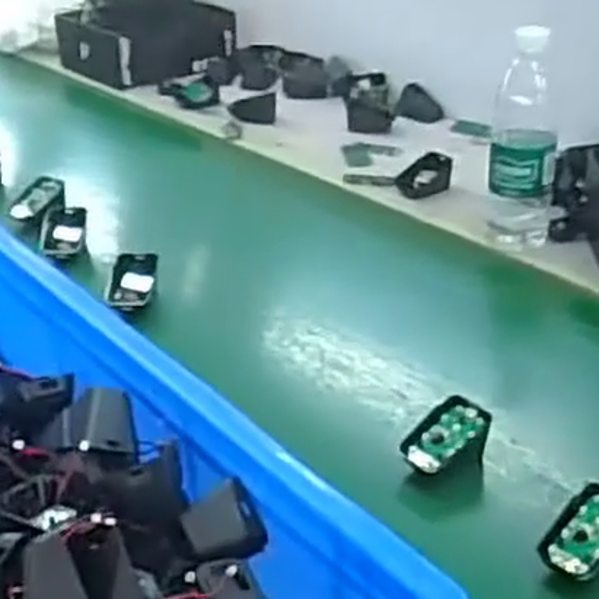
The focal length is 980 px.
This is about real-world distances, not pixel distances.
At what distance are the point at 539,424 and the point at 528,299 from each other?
18.8 cm

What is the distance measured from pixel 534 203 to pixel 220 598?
69.1cm

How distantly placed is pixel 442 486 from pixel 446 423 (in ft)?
0.183

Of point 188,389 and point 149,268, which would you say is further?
point 149,268

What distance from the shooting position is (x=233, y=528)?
1.802ft

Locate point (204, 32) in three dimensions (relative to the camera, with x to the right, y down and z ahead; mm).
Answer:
(-164, -462, 1718)

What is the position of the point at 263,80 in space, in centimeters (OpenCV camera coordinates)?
(-5.7, -34.4, 155.5)

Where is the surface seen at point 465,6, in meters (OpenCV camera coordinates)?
(0.254, -0.446, 1.498)

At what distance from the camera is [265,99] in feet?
4.817

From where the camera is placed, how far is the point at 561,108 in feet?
4.722

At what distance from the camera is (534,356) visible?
112.4 cm

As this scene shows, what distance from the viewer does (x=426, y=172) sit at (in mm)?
1184

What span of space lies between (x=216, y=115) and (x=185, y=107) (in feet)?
0.224

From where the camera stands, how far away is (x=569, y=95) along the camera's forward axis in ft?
4.677

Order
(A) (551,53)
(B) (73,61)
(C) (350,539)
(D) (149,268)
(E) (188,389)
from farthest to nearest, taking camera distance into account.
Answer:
1. (B) (73,61)
2. (A) (551,53)
3. (D) (149,268)
4. (E) (188,389)
5. (C) (350,539)

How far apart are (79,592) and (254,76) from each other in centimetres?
119.6

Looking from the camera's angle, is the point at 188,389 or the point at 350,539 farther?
the point at 188,389

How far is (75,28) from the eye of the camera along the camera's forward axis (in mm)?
1637

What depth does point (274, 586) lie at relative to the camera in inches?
21.62

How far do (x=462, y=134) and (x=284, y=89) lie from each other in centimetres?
30.0

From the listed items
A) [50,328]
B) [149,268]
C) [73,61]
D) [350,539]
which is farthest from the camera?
[73,61]

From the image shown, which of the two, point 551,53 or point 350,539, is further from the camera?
point 551,53

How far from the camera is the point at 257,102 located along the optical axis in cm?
146.7
